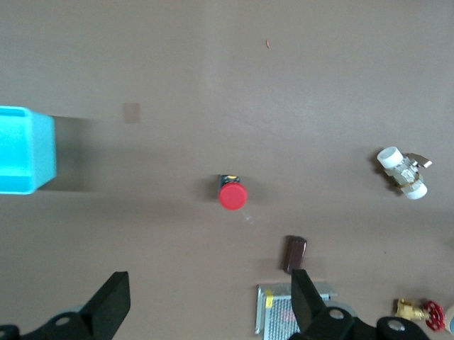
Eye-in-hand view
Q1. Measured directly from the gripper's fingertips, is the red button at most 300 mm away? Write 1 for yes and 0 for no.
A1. 1

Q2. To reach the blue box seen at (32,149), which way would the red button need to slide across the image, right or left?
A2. left

